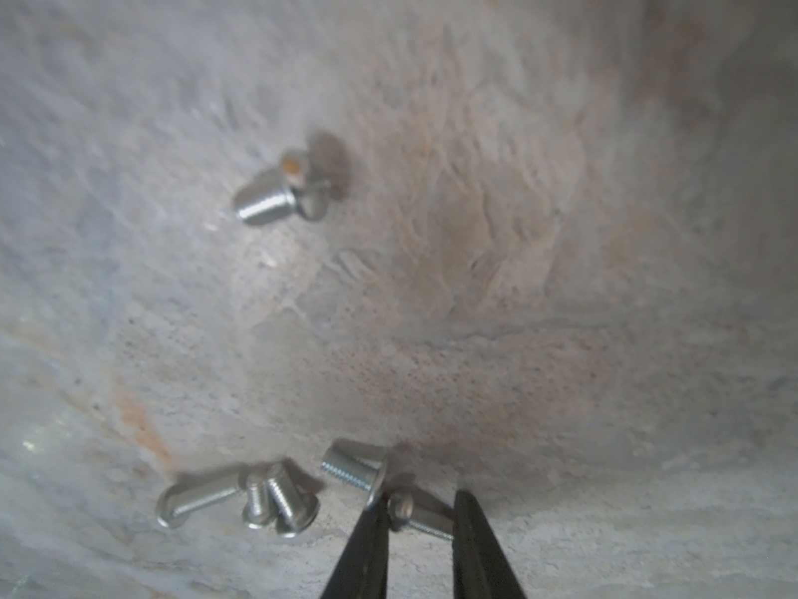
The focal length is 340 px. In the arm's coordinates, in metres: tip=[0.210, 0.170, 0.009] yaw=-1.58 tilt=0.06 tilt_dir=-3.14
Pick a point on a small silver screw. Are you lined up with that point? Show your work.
Small silver screw: pixel (180, 502)
Going straight down, the gripper lands at: (422, 509)
Error right in the image ~ -0.063 m
Error up in the image ~ 0.008 m
Image right, in the arm's axes = (cos(yaw), sin(yaw)) = (cos(-1.58), sin(-1.58)) = (-0.009, -1.000)
Image up, in the arm's axes = (-sin(yaw), cos(yaw)) = (1.000, -0.009)
Move = error right * image right + error up * image up = -0.063 * (-0.009, -1.000) + 0.008 * (1.000, -0.009) = (0.009, 0.063) m
Target = tip + move = (0.210, 0.170) + (0.009, 0.063) = (0.219, 0.233) m
Distance to move = sqrt(0.009**2 + 0.063**2) = 0.064 m
Lined up (within 0.02 m)? 0.064 >= 0.02, so no
